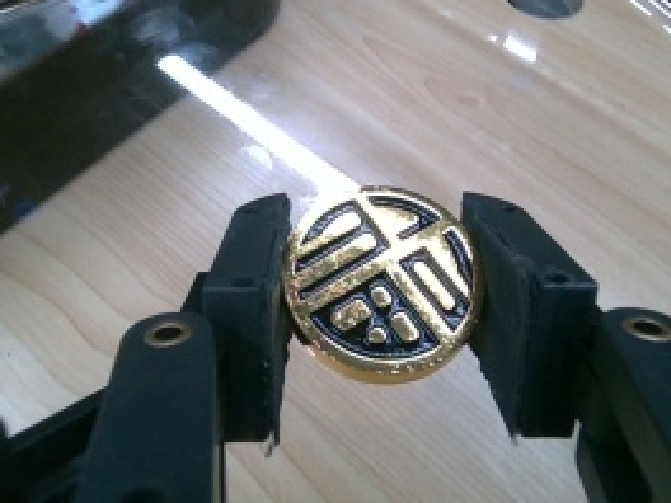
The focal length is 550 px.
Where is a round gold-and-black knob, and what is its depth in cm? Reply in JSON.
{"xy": [377, 280], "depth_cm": 8.8}
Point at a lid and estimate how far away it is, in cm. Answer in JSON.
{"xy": [606, 123], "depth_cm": 26.6}
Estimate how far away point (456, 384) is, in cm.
20.1
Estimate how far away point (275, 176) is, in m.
0.24
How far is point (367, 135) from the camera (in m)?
0.25
